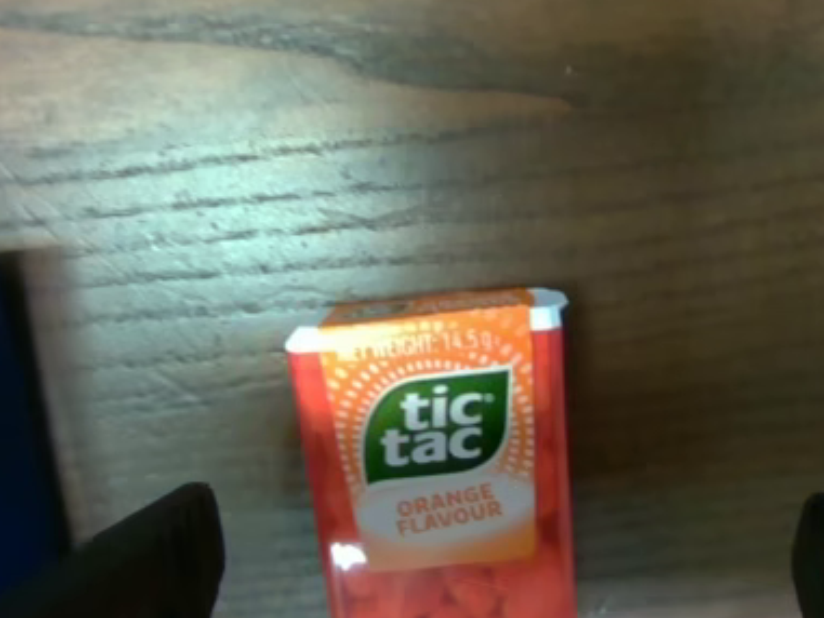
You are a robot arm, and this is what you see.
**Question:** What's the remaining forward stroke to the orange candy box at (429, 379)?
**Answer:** 0.4 in or so.

